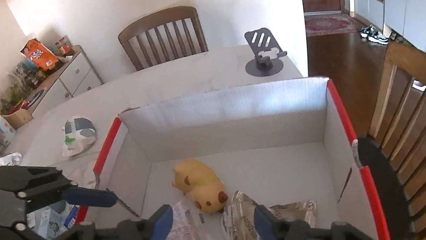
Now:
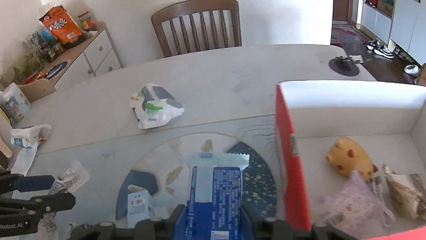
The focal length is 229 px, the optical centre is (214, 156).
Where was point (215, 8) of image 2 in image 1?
[175, 18]
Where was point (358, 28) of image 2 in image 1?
[352, 16]
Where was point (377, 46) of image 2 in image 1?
[371, 33]
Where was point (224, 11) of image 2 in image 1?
[186, 20]
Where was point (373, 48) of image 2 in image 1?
[367, 36]
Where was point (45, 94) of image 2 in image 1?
[25, 122]
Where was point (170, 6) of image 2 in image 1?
[133, 23]
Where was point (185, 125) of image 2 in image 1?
[95, 151]
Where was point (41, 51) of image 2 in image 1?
[25, 80]
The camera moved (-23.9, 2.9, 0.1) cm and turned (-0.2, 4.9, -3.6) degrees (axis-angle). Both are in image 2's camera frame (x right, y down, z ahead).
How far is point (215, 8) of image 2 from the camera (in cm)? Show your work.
Match in image 1: (175, 18)
Lens distortion: too large to triangulate
Depth ≈ 97.6 cm
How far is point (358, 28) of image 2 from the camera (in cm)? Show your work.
Match in image 1: (352, 16)
Lens distortion: too large to triangulate
Depth ≈ 220.9 cm
